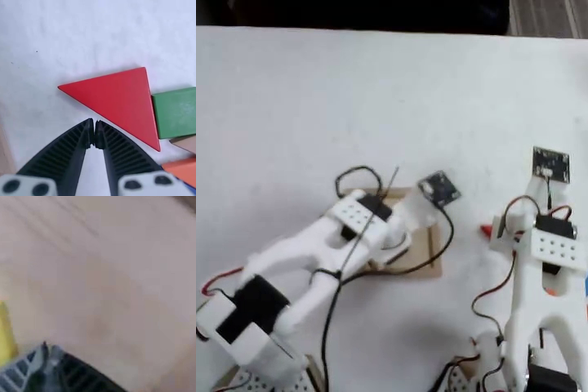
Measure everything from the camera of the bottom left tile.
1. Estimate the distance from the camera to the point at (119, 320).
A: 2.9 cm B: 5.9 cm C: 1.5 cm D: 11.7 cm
D
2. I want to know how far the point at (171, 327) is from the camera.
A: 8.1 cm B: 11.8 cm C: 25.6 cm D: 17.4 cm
B
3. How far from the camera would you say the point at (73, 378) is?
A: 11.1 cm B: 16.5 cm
A
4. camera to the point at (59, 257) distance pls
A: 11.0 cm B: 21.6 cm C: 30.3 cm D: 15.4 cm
A
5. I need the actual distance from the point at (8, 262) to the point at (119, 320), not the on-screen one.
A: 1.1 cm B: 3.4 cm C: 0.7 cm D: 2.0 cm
B
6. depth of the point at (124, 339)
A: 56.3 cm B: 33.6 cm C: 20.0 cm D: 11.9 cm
D
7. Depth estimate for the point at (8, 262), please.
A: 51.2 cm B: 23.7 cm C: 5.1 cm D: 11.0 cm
D
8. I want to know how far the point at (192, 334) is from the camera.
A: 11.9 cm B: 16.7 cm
A
